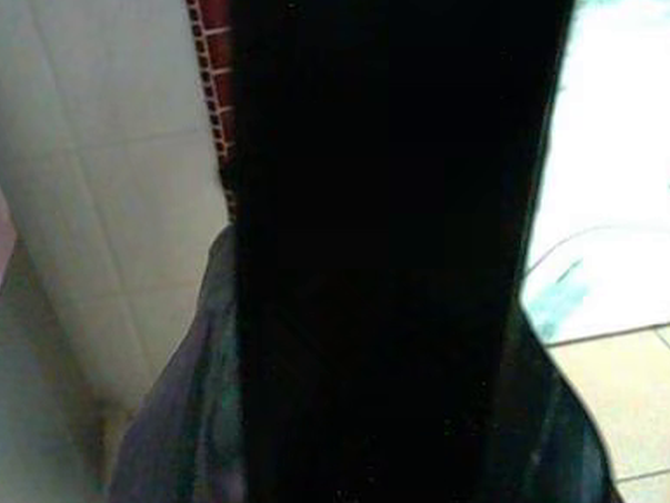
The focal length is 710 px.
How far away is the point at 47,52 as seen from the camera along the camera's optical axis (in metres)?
0.863

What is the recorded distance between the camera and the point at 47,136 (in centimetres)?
92.2

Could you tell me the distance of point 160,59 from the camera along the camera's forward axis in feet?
2.914

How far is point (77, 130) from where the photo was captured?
92.4 cm

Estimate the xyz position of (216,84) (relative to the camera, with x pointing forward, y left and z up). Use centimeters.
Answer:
(90.8, 15.6, 21.9)

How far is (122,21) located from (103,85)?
8.9cm

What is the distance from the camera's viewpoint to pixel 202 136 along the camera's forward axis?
3.123 ft

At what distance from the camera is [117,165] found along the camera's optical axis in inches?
37.78

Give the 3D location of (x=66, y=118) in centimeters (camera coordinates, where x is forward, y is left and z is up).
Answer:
(91.2, 35.8, 17.7)

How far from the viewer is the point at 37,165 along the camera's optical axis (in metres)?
0.942

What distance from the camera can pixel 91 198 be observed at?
0.980 metres

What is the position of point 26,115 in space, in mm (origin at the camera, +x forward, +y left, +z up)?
(902, 408, 181)

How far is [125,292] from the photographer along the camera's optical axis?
1.074 metres
